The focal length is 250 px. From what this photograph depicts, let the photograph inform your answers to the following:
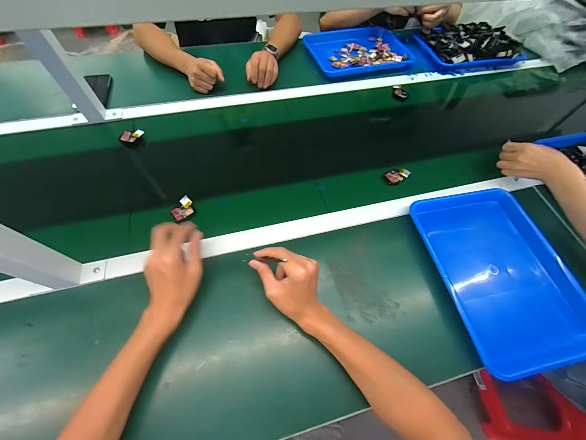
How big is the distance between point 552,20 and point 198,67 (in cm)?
118.9

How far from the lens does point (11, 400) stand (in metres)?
0.43

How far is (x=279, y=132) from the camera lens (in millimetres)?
686

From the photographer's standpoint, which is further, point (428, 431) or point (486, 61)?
point (486, 61)

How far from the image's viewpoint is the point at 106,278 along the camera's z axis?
1.472 feet

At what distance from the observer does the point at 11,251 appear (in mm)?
355

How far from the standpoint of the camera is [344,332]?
372mm

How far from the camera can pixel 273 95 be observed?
0.72 metres

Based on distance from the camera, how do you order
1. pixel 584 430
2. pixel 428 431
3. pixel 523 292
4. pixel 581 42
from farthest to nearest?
pixel 581 42
pixel 584 430
pixel 523 292
pixel 428 431

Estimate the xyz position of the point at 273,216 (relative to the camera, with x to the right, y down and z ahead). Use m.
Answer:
(-0.041, -0.008, 0.527)

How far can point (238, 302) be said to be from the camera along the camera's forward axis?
444 mm

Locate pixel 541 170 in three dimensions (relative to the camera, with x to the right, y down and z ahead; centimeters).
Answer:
(52.6, -10.6, 52.4)

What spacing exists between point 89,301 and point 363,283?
477mm

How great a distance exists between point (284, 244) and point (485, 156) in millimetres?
592

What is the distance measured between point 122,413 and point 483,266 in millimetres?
674

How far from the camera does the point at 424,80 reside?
79.9 centimetres

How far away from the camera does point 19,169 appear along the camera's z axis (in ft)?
1.82

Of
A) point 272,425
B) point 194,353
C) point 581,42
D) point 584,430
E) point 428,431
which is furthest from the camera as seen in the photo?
point 581,42

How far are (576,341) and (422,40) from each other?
953mm

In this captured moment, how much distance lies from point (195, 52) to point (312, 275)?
2.790 ft

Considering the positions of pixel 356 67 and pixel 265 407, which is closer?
pixel 265 407

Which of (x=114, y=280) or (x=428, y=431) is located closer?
(x=428, y=431)

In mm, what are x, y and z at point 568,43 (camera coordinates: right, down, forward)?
(944, -601, 848)
